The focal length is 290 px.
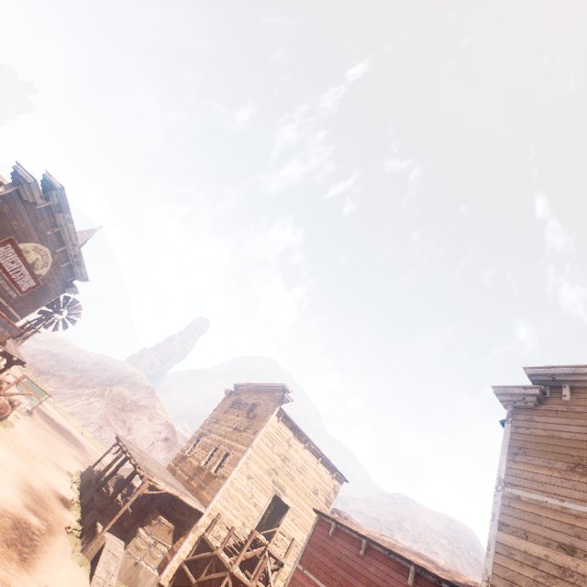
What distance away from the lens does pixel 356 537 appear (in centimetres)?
1202

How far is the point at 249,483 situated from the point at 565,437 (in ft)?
53.5

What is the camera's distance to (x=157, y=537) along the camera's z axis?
49.5 feet

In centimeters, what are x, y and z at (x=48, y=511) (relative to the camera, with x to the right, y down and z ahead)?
(-1206, 1071, 1443)

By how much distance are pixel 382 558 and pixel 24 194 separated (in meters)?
18.5

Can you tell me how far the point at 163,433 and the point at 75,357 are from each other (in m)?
33.2

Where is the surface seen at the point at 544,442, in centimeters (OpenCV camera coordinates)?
(674, 400, 788)

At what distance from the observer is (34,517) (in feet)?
42.3

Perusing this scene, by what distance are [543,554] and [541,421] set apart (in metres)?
3.30

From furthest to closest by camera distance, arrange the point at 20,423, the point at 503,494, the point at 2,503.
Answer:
1. the point at 20,423
2. the point at 2,503
3. the point at 503,494

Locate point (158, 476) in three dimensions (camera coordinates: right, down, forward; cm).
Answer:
(-761, 1030, 1652)

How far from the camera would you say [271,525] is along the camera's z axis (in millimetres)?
23000

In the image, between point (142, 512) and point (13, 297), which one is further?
point (142, 512)

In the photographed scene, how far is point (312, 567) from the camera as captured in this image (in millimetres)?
12211

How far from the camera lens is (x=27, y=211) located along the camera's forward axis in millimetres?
11312

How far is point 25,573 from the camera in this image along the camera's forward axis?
9461 millimetres

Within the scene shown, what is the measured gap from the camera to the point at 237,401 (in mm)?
25703

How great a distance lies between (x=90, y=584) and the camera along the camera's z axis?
11.6m

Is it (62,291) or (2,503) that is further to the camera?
(62,291)

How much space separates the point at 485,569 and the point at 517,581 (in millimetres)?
610

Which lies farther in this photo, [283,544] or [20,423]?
[20,423]

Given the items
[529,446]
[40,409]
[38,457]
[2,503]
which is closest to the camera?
[529,446]

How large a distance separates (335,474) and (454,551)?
75037 mm
